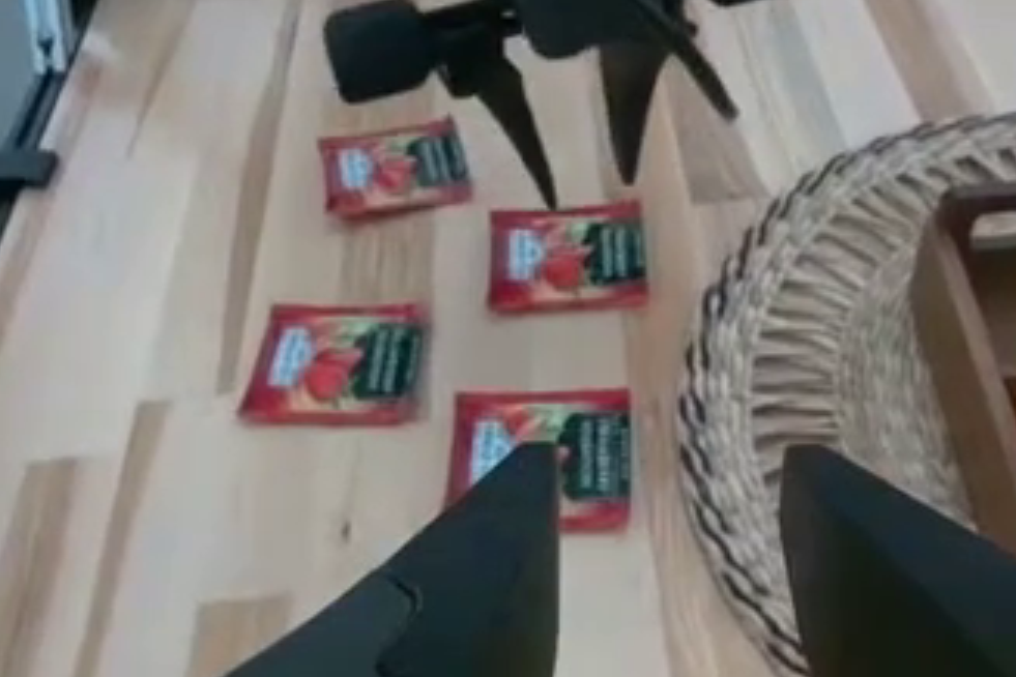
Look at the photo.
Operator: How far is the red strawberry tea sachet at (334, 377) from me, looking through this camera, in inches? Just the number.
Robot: 17.7
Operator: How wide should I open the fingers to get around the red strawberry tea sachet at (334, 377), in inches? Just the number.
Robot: 3.0
